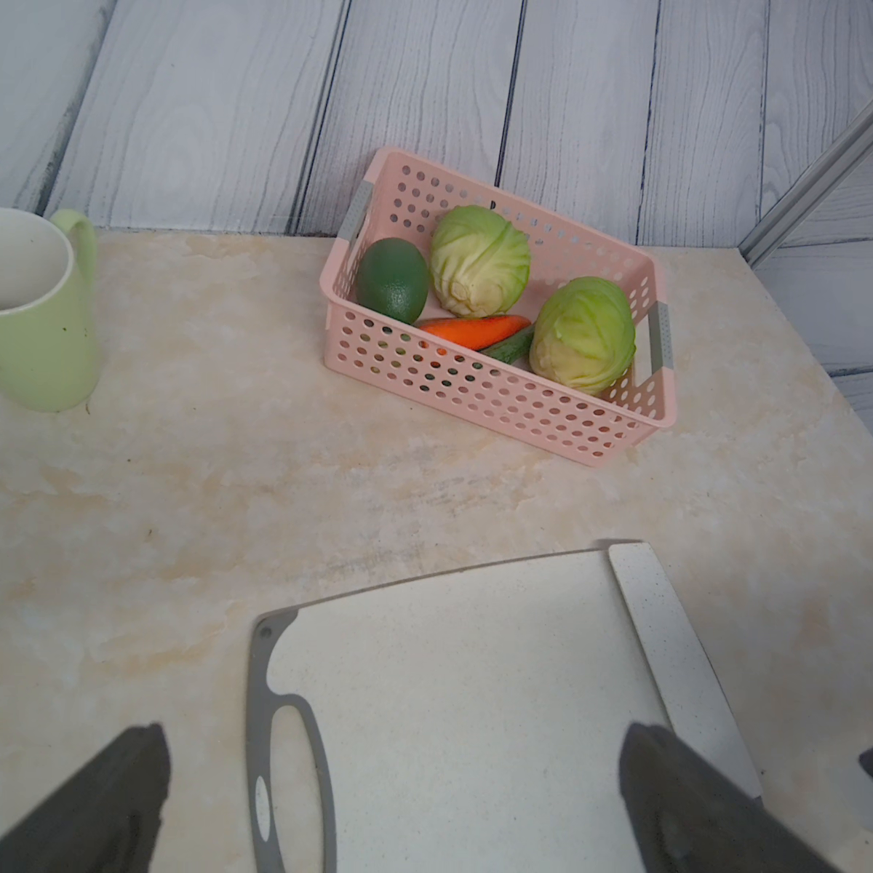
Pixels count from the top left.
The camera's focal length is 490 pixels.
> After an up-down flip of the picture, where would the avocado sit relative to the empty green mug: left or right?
right
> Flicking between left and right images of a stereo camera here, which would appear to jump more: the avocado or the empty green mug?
the empty green mug
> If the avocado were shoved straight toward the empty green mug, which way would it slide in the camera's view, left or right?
left
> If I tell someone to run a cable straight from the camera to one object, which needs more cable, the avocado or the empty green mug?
the avocado
